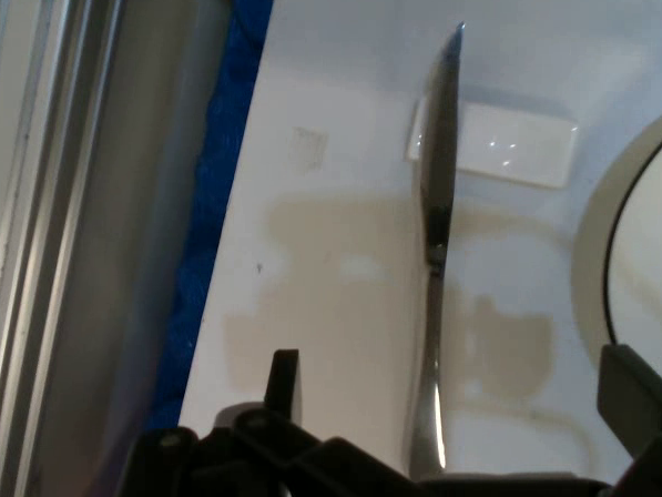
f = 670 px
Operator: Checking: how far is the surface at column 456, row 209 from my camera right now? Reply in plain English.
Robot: It's roughly 33.5 centimetres from the lens.
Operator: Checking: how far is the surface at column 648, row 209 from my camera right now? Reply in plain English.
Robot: It's roughly 28.7 centimetres from the lens.
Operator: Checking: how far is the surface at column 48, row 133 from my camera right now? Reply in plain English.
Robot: It's roughly 40.2 centimetres from the lens.
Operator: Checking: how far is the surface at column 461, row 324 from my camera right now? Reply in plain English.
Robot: It's roughly 33.9 centimetres from the lens.
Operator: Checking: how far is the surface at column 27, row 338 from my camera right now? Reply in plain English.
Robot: It's roughly 41.9 centimetres from the lens.
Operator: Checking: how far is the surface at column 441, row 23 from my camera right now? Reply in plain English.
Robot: It's roughly 33.1 centimetres from the lens.
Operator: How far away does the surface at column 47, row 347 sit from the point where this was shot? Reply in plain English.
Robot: Approximately 43.3 centimetres.
